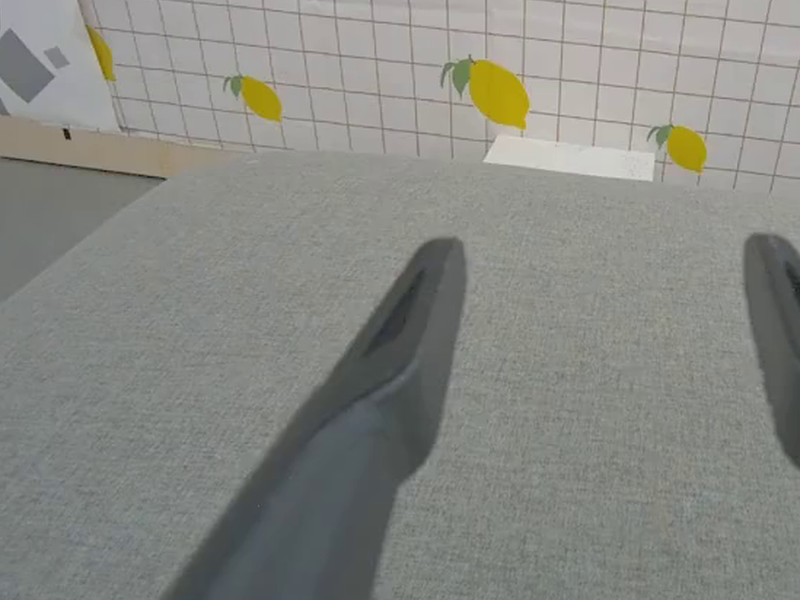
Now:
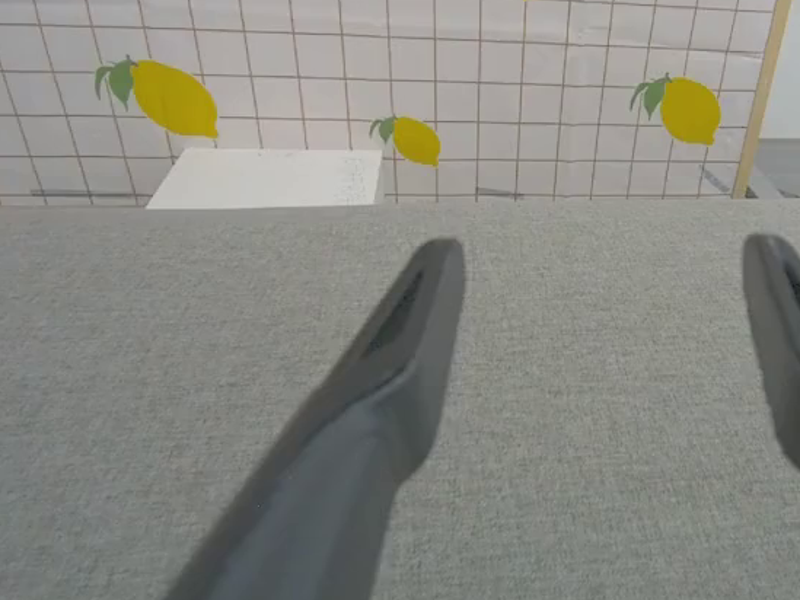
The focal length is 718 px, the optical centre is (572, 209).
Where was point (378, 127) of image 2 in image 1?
[655, 133]
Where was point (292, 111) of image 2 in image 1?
[587, 112]
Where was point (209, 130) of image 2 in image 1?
[519, 121]
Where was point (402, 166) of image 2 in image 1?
[671, 170]
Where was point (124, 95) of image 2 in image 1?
[461, 86]
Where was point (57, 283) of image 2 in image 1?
[516, 207]
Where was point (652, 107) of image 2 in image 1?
out of view
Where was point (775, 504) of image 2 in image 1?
out of view
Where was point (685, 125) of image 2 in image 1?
out of view
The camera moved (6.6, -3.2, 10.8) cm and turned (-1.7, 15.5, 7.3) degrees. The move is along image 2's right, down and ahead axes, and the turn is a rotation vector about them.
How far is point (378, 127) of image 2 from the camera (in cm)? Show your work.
Same point in image 1: (655, 133)
Lens distortion: small
Corrected for the turn = (655, 133) rotated by (1.7, -15.5, -7.3) degrees = (448, 113)
Disparity in x = 448 - 378 = 70 px
Pixels from centre = 448 - 572 = -124 px
Depth = (focal length * move right - pixels from centre * move ahead) / disparity = (718 * 6.6 - (-124) * 10.8) / 70 = (4738.8 - (-1339.2)) / 70 = 6078 / 70 = 86.8 cm
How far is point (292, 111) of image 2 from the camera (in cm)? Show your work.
Same point in image 1: (587, 112)
Lens distortion: small
Corrected for the turn = (587, 112) rotated by (1.7, -15.5, -7.3) degrees = (374, 98)
Disparity in x = 374 - 292 = 82 px
Pixels from centre = 374 - 572 = -198 px
Depth = (focal length * move right - pixels from centre * move ahead) / disparity = (718 * 6.6 - (-198) * 10.8) / 82 = (4738.8 - (-2138.4)) / 82 = 6877.2 / 82 = 83.9 cm
